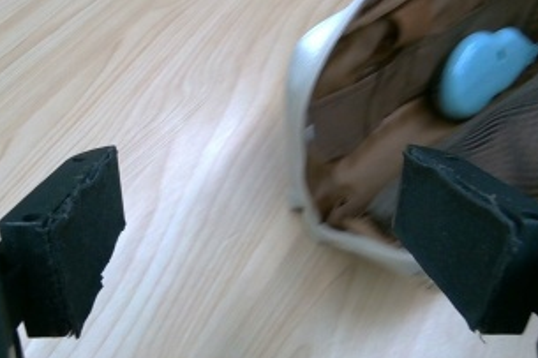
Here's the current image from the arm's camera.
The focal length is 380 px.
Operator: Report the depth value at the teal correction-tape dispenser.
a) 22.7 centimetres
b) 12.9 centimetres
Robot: a
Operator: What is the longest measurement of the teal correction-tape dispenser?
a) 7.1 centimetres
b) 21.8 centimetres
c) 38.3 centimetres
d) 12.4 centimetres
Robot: a
